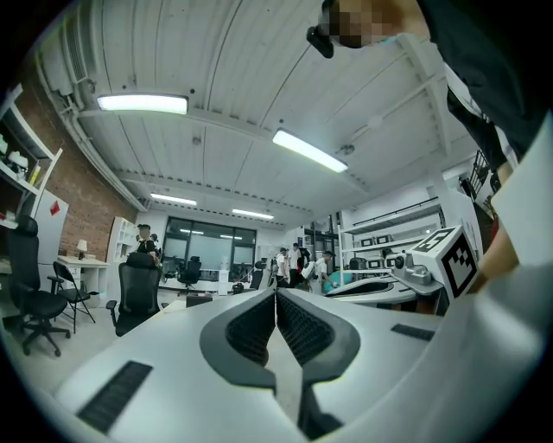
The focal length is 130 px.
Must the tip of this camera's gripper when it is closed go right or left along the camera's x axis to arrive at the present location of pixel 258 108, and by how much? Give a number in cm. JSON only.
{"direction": "left", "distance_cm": 21.5}

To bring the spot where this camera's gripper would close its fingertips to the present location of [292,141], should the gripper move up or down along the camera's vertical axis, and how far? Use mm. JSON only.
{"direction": "up", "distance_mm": 1038}

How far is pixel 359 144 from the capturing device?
1721 mm

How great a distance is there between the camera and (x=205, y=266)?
171.15 inches

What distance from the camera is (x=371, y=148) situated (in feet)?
5.670

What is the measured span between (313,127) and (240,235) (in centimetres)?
457.9

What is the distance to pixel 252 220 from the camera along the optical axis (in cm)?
545.2

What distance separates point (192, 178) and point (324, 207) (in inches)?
151.67

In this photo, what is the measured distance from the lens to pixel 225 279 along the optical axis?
4166 millimetres

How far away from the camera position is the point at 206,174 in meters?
2.581

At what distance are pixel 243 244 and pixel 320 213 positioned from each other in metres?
3.240

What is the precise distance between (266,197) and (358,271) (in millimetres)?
2847

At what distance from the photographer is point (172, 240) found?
13.285 ft

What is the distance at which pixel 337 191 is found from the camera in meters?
3.148

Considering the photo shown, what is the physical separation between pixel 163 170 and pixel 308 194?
3587 millimetres

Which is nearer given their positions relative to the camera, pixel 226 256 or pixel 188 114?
pixel 188 114

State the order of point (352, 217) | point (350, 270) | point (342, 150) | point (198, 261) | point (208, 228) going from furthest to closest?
point (352, 217) → point (208, 228) → point (198, 261) → point (350, 270) → point (342, 150)

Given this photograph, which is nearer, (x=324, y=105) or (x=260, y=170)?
(x=324, y=105)

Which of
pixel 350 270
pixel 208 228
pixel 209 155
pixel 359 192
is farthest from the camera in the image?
pixel 208 228

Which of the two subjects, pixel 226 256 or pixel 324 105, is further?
pixel 226 256

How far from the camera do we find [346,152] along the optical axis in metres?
1.479

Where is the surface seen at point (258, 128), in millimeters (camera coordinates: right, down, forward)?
(-227, -1305, 1562)

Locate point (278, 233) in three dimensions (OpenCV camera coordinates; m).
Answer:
(0.153, 0.460, 5.823)

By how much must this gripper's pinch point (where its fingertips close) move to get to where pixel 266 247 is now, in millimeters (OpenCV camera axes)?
(-345, 882, 4885)

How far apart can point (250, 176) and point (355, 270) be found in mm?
2955

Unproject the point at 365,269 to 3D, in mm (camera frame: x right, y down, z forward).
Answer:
(1790, 920, 2193)

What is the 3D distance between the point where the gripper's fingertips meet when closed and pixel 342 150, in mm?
1931
